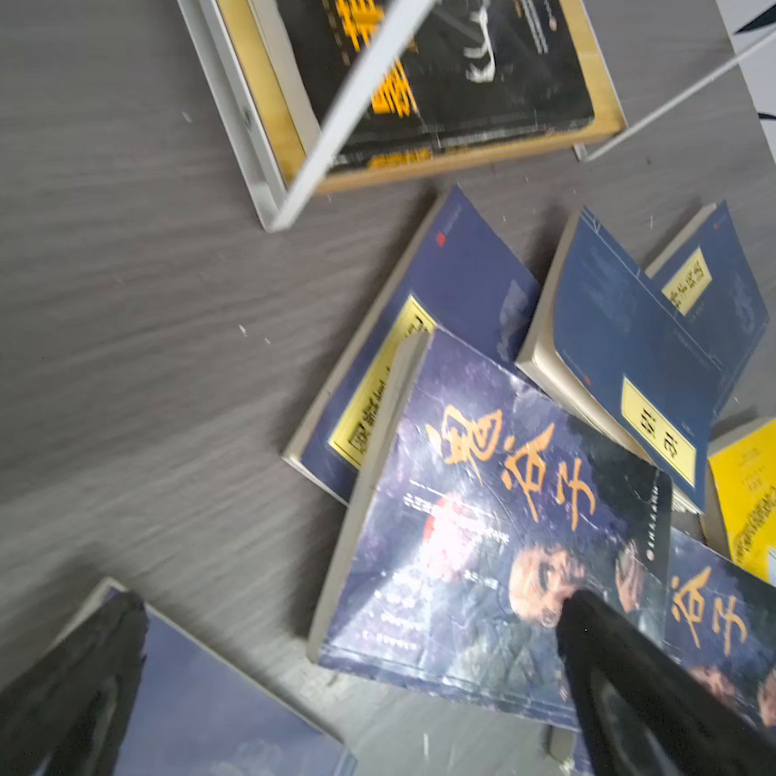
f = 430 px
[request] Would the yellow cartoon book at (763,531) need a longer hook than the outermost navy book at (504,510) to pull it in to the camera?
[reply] yes
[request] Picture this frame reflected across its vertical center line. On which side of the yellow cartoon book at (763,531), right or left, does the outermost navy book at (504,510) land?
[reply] right
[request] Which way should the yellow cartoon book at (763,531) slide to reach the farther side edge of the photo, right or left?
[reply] left
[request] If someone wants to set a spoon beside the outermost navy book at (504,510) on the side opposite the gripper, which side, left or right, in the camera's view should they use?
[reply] right
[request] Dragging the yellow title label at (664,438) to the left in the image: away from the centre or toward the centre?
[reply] toward the centre
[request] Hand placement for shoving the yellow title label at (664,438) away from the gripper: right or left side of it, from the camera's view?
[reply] left
